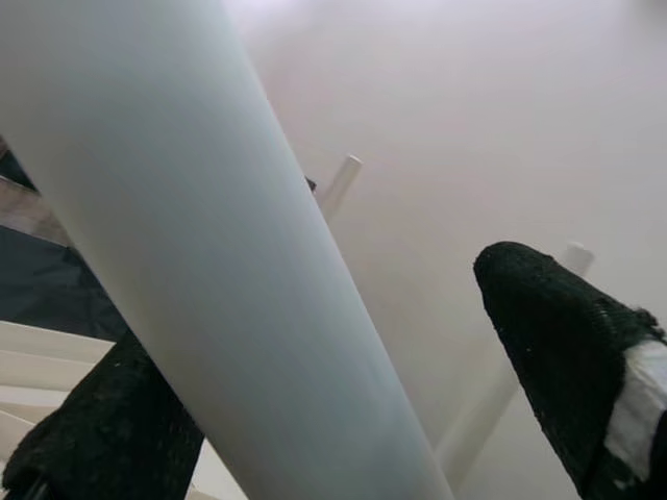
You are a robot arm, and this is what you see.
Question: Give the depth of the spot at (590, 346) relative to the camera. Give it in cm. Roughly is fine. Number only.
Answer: 6

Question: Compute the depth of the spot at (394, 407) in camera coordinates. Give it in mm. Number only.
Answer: 72

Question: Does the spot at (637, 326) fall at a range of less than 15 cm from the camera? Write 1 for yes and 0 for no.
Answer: 1

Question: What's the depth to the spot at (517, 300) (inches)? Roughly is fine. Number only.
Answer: 3

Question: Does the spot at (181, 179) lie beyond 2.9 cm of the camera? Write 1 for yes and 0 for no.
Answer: 1

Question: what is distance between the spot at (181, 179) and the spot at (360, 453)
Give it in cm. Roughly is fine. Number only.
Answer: 5

